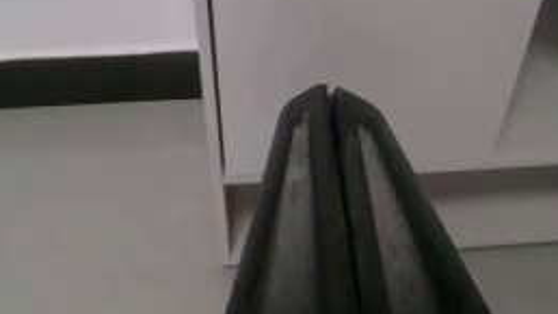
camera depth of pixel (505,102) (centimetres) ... 57.2
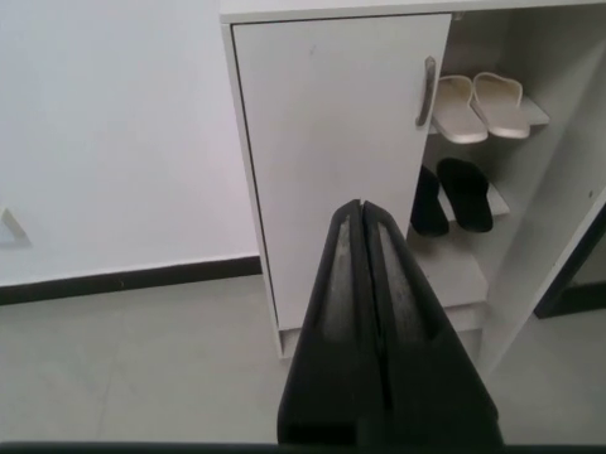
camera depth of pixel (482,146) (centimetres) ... 84.3
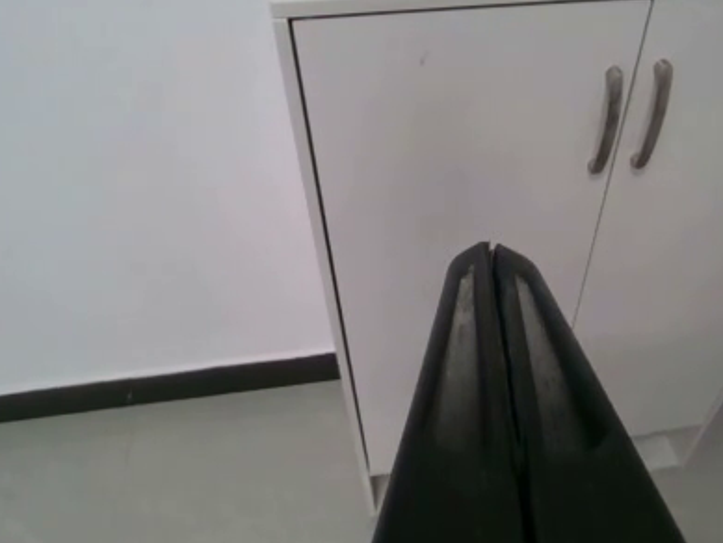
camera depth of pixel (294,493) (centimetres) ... 93.0
